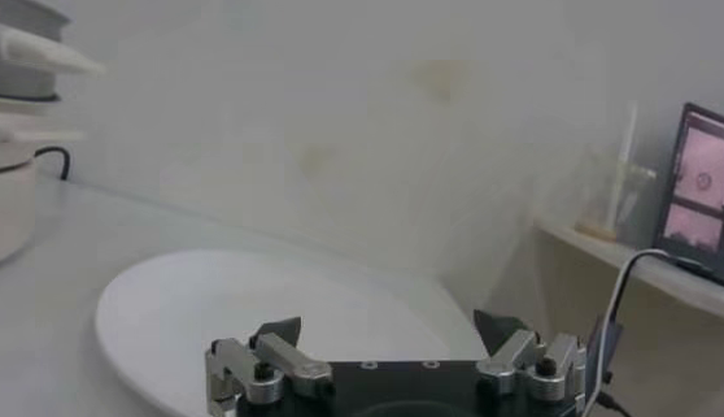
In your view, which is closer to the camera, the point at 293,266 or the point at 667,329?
the point at 293,266

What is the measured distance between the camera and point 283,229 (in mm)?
696

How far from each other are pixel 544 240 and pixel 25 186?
2.389 feet

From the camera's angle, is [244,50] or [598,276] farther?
[598,276]

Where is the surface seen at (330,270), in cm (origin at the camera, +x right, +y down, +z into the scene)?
(-4.5, 8.9, 61.5)

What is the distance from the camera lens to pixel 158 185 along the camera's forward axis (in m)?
0.661

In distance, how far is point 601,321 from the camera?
48.3 centimetres

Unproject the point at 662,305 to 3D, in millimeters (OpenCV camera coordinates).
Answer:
(556, 180, 773)

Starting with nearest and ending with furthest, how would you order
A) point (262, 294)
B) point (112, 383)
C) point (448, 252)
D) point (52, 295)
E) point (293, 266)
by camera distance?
point (112, 383) → point (52, 295) → point (262, 294) → point (293, 266) → point (448, 252)

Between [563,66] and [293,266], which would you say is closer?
[293,266]

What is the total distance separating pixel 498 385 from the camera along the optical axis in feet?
0.480

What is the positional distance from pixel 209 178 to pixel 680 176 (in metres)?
0.757

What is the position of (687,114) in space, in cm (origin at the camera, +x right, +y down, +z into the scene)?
(53.6, -15.4, 69.5)

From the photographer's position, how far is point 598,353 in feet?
1.548

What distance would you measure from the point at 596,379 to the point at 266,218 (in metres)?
0.501

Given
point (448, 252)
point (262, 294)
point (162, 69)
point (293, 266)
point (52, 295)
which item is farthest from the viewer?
point (448, 252)

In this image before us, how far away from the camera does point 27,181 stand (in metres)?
0.381

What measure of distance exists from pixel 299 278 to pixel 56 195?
1.150 feet

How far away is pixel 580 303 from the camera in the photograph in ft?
2.585

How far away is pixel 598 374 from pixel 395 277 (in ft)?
1.031

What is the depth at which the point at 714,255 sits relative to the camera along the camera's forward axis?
69.4 centimetres

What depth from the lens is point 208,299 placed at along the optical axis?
0.422 metres

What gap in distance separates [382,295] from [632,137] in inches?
18.57
